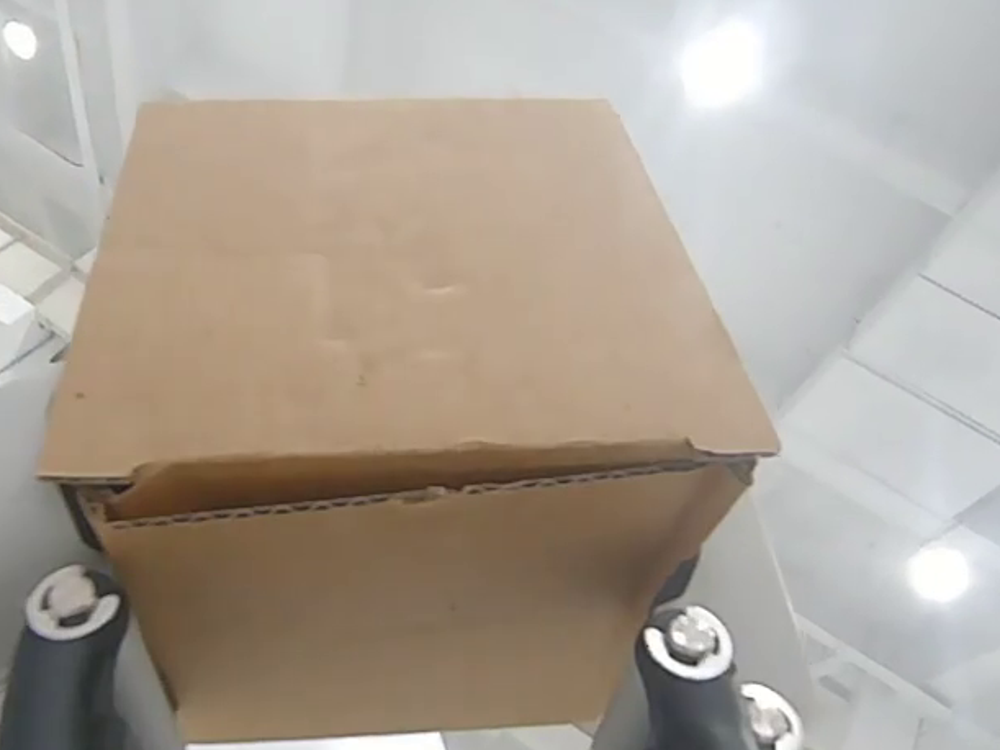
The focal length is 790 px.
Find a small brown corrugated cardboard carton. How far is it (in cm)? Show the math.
Pixel: (406, 402)
Edges: (50, 425), (763, 408)
Span in pixels = √((763 − 50)² + (425 − 408)²) = 713 px
Actual span ≈ 7.9 cm
Depth = focal length × actual span ÷ span in pixels = 790 × 7.9 ÷ 713 = 8.8 cm
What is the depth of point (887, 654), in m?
4.003
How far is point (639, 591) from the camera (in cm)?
10.8
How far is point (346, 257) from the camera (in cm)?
10.5
